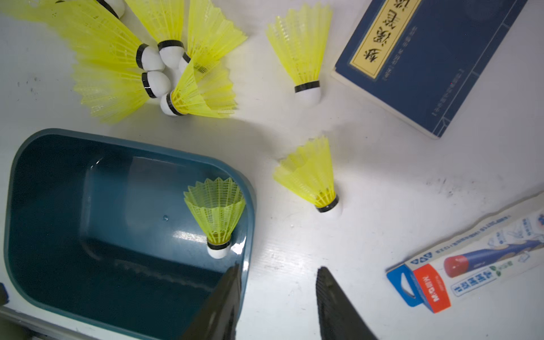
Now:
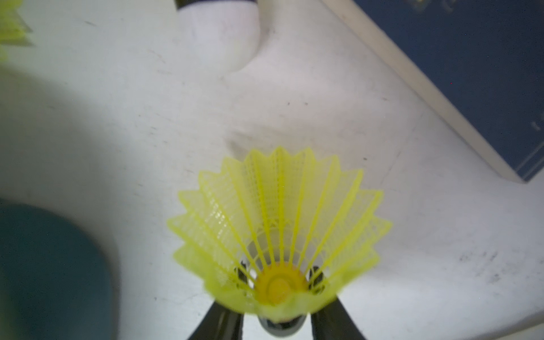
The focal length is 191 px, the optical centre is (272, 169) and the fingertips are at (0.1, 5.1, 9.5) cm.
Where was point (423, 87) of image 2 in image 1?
[385, 106]
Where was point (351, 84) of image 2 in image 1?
[355, 108]
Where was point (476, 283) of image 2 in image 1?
[440, 197]
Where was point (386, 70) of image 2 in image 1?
[369, 101]
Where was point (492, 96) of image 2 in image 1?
[412, 105]
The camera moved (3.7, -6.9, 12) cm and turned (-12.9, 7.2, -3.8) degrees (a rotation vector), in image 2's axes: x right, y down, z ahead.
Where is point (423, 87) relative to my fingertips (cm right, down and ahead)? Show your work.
Match in image 1: (385, 106)
Lens distortion: small
With the camera's turn undone = (385, 106) rotated by (12.9, -7.2, 3.8) degrees = (369, 67)
Disparity in x = 369 - 423 = -54 px
Pixels from centre = 369 - 272 = 97 px
Depth = (focal length · move right - pixels from centre · move ahead) / disparity = (191 · 3.7 - 97 · 12) / (-54) = (706.7 - 1164) / (-54) = -457.3 / (-54) = 8.5 cm
Right of the camera ≈ 6.8 cm
Down from the camera ≈ -3.3 cm
From the fingertips = (right, down, depth) - fingertips = (6.8, -3.3, 8.5) - (0.1, 5.1, 9.5) = (6.7, -8.4, -1.0) cm
Between the fingers? no
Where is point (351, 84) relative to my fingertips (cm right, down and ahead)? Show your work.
Match in image 1: (355, 108)
Lens distortion: small, but non-square pixels can throw off triangulation
Depth by eye ≈ 8.2 cm
Right of the camera ≈ 3.4 cm
Down from the camera ≈ -3.4 cm
From the fingertips = (right, down, depth) - fingertips = (3.4, -3.4, 8.2) - (0.1, 5.1, 9.5) = (3.3, -8.5, -1.3) cm
Between the fingers? no
